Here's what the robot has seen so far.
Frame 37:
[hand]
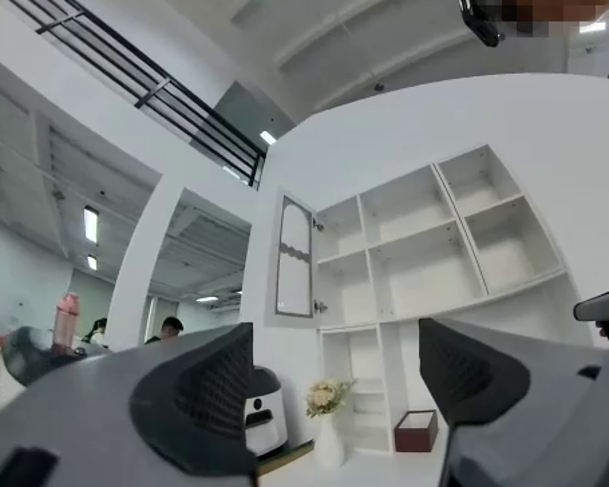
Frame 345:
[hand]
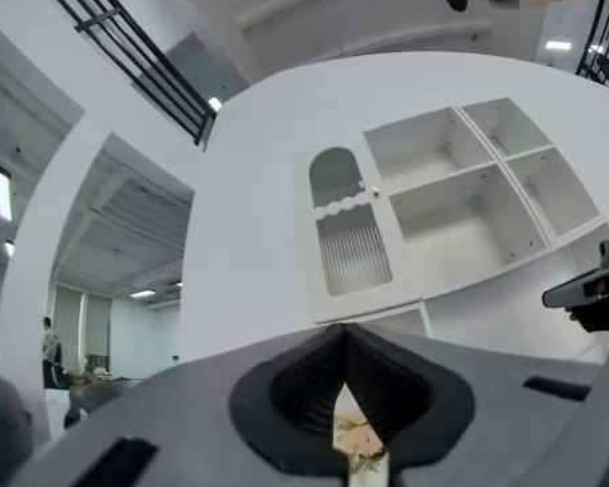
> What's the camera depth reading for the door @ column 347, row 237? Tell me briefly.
Estimated at 0.58 metres.
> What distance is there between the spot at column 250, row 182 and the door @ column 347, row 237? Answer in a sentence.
It's about 0.91 metres.
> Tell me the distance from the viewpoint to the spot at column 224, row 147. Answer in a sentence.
The spot at column 224, row 147 sits about 1.61 metres away.
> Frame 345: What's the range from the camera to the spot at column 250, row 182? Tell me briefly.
Close to 1.26 metres.
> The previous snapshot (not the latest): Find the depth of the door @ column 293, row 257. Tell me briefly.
Approximately 0.91 metres.
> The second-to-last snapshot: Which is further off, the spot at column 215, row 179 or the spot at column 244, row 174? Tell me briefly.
The spot at column 244, row 174, I'd say.
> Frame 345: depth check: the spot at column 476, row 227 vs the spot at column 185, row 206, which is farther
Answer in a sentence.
The spot at column 185, row 206 is further.
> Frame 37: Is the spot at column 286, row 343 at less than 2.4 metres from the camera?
Yes
